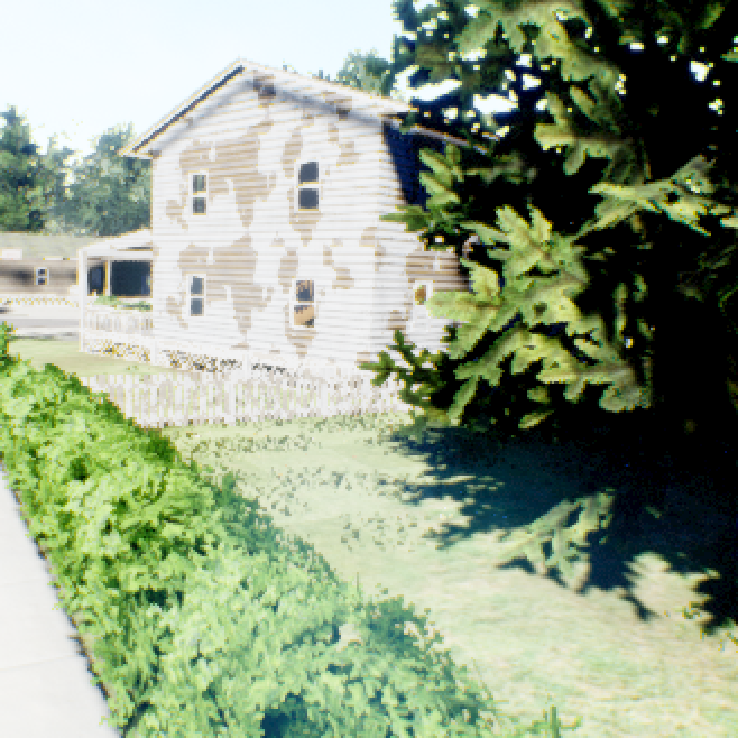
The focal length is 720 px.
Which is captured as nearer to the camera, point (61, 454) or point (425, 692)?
point (425, 692)

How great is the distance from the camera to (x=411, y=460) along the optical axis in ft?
47.2

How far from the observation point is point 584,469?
47.8 feet

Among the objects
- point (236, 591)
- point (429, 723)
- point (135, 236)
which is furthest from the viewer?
point (135, 236)

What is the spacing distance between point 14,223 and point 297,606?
7859cm

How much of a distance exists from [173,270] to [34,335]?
15.1 meters

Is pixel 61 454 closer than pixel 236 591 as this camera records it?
No

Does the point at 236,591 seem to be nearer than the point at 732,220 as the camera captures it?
Yes

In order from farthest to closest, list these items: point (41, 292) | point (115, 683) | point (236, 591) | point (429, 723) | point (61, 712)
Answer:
point (41, 292), point (115, 683), point (61, 712), point (236, 591), point (429, 723)

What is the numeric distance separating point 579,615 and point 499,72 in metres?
6.04

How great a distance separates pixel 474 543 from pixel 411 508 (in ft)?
5.18

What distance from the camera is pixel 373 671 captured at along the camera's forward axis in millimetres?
3239

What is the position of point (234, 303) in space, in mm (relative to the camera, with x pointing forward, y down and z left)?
(23750, -2194, 4631)

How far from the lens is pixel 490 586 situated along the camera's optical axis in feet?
28.5

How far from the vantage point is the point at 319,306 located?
21605 mm

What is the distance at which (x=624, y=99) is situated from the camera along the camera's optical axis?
25.8 ft

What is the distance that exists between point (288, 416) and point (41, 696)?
41.9 ft

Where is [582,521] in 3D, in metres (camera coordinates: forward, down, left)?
(9.10, 1.85, -2.50)

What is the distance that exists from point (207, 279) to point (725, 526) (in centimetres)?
1772

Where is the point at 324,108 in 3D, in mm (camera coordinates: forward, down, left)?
(20965, -7571, 1425)

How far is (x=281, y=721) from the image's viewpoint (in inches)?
131

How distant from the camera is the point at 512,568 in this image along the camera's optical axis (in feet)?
30.5

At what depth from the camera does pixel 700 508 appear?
1253 centimetres
